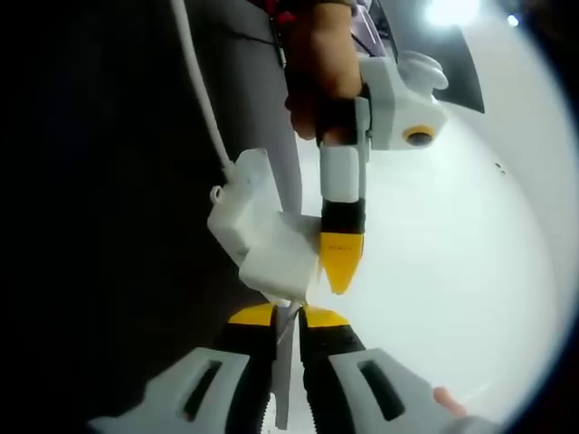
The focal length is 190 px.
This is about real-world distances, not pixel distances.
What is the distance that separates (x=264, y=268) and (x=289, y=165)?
1.266 feet

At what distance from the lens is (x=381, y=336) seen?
1.421 feet

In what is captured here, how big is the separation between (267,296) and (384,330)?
0.440m

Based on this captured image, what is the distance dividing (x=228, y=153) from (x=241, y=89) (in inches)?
3.53

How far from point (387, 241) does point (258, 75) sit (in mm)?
642

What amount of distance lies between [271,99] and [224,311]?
1.166ft

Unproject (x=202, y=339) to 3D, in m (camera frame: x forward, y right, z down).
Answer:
(0.103, -0.061, 0.084)

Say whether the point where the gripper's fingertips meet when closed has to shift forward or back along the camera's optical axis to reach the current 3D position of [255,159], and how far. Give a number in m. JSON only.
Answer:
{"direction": "forward", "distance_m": 0.045}

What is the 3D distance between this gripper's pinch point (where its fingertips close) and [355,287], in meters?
0.490

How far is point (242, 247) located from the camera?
0.455 feet

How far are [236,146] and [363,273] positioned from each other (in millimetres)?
553

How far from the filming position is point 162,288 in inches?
3.11

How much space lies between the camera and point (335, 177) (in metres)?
0.095

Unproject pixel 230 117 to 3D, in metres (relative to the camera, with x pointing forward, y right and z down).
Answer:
(0.159, -0.057, -0.096)

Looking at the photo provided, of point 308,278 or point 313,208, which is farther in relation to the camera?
point 313,208

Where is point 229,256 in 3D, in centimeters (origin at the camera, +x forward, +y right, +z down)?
(15.7, -5.2, 3.3)

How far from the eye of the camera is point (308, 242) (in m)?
0.133

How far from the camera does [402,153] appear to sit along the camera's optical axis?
3.115 ft

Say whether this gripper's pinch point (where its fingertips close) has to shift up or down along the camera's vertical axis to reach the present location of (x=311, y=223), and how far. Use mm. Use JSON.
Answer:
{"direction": "up", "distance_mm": 51}

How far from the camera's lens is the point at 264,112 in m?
0.269

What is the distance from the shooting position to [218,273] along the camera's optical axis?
0.452 ft

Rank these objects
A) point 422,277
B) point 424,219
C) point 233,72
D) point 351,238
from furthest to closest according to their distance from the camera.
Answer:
point 424,219, point 422,277, point 233,72, point 351,238

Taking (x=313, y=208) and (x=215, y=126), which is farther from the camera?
(x=313, y=208)

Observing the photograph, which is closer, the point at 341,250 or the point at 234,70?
the point at 341,250

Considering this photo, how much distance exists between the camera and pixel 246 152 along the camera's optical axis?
0.186 meters

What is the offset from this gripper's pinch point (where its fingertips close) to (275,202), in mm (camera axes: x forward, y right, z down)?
(58, -25, -70)

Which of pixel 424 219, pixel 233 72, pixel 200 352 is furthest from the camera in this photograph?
pixel 424 219
